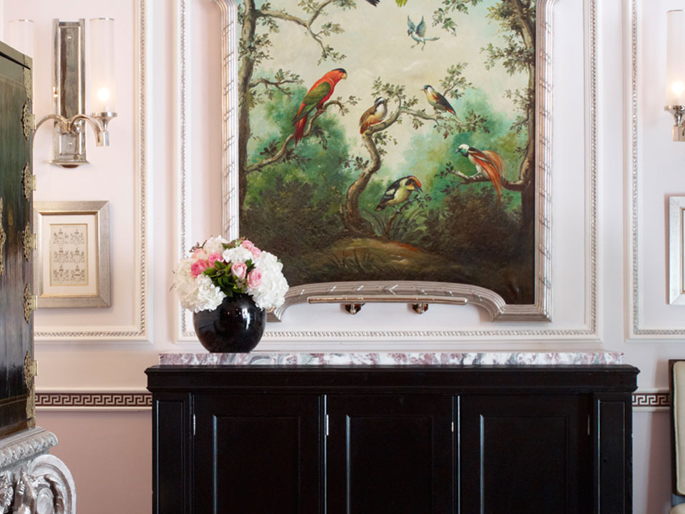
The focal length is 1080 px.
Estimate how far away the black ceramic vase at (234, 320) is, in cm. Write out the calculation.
Endpoints: (193, 323), (265, 323)
Real size ~ 31.3 cm
Apparent size = 265 - 193 = 72 px
Depth = focal length * real size / apparent size = 1080 * 31.3 / 72 = 469.5 cm
